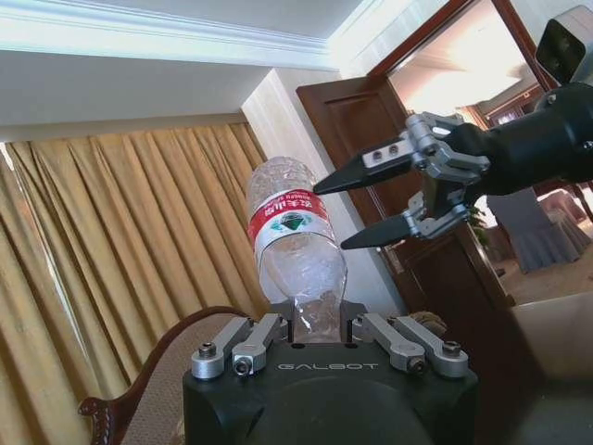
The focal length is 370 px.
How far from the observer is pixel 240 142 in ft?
10.022

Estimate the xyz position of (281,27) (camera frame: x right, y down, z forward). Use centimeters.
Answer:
(-10.9, -131.6, 238.7)

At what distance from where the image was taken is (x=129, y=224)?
88.43 inches

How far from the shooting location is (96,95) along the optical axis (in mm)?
1825

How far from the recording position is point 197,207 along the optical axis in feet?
8.467

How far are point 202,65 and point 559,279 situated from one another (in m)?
3.116

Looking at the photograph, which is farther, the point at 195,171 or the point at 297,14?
the point at 195,171

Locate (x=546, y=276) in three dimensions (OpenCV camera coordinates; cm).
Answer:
(216.3, 43.0, 315.1)

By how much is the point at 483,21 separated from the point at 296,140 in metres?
1.380

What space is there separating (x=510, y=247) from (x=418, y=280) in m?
1.795

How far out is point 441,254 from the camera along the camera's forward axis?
229.1cm

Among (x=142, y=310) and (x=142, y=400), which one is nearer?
(x=142, y=400)

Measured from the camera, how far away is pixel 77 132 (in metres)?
2.198

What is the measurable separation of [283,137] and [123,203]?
109.9cm

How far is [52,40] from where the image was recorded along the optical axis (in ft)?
4.785

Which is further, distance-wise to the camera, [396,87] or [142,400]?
[396,87]

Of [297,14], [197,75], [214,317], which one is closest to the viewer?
[214,317]

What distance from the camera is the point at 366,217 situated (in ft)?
7.015

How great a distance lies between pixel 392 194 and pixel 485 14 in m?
1.228

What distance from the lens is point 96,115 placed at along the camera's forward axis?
199.0 cm

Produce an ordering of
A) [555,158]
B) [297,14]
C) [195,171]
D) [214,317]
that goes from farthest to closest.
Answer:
[195,171], [297,14], [214,317], [555,158]

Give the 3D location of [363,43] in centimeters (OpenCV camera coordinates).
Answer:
(48.2, -134.6, 265.3)

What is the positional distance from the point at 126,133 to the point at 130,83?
26.44 inches
